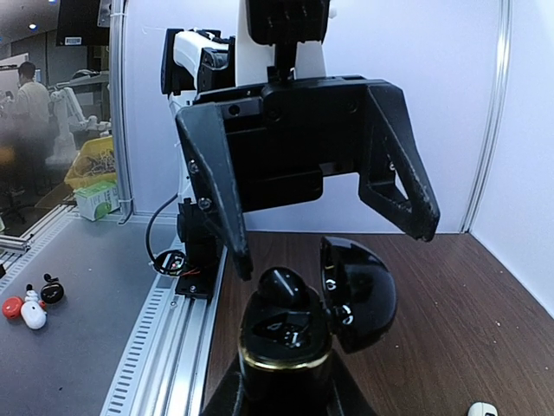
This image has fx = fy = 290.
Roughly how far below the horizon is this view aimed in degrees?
~25°

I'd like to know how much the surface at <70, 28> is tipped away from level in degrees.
~89°

